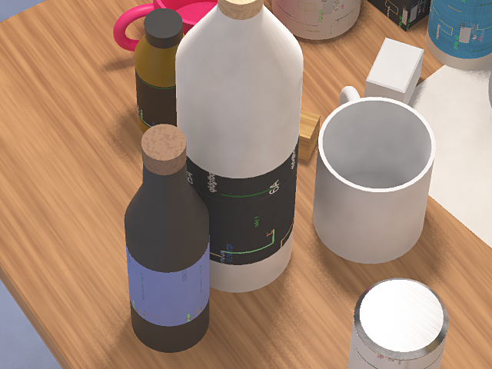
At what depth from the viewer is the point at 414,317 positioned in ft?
4.319

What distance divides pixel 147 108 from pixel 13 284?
17.8 cm

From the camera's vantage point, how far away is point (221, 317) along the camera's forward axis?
1.455 meters

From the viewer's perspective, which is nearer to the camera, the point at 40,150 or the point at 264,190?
the point at 264,190

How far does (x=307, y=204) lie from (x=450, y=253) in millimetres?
121

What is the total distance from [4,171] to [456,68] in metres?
0.386

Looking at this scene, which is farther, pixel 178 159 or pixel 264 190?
pixel 264 190

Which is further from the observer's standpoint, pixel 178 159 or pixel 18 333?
pixel 18 333

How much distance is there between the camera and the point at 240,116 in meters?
1.280

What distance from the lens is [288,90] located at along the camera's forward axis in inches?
50.59

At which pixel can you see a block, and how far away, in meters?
[394,71], 1.544 meters

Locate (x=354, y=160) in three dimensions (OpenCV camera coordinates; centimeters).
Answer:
(8.7, -1.9, 151.4)

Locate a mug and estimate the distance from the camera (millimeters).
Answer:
(374, 161), 1517 millimeters

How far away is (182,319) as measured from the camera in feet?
4.592

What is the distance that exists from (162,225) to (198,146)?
6.3cm

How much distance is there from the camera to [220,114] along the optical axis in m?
1.281

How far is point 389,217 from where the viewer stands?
1.432m

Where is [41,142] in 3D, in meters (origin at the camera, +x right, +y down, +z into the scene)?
(-0.167, -0.034, 1.547)

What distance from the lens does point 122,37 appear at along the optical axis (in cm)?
155.7
